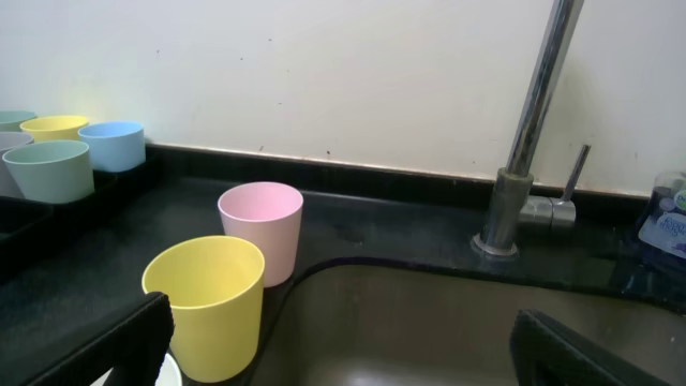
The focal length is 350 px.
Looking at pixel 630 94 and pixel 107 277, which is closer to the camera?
pixel 107 277

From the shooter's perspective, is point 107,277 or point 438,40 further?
point 438,40

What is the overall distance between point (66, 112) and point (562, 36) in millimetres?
661

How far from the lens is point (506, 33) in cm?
40.8

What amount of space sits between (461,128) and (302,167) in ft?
0.732

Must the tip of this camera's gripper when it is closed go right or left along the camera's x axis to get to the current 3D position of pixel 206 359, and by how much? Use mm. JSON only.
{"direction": "left", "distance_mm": 89}

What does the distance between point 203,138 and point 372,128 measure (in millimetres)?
252

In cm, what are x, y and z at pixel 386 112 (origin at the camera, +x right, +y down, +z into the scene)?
(5.7, -11.5, 46.8)

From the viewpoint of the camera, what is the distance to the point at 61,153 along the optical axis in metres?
0.422

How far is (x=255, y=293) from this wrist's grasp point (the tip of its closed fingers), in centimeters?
14.6

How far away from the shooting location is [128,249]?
37.6 cm

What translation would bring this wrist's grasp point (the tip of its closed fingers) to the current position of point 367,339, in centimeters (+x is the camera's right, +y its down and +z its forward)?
(2.7, 13.4, 30.5)

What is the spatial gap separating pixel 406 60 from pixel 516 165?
18.6 centimetres

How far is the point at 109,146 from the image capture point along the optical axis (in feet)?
1.475

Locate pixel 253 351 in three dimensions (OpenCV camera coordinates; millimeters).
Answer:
(-65, 111, 253)

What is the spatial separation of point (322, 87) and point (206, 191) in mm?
218

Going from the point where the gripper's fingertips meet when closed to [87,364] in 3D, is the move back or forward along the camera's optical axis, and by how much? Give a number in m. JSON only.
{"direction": "back", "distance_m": 0.033}

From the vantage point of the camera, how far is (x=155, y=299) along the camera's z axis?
0.091 meters

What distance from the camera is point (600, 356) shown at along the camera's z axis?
0.226 ft

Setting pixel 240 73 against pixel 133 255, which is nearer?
pixel 133 255

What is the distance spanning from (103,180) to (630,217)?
27.36 inches

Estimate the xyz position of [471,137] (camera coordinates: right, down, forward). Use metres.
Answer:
(0.171, -0.080, 0.467)

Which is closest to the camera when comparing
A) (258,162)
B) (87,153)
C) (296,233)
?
(296,233)

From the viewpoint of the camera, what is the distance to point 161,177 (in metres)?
0.523

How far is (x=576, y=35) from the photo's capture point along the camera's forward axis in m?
0.400

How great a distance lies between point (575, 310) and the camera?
35.4 centimetres

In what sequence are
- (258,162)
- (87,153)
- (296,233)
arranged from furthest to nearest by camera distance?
(258,162)
(87,153)
(296,233)
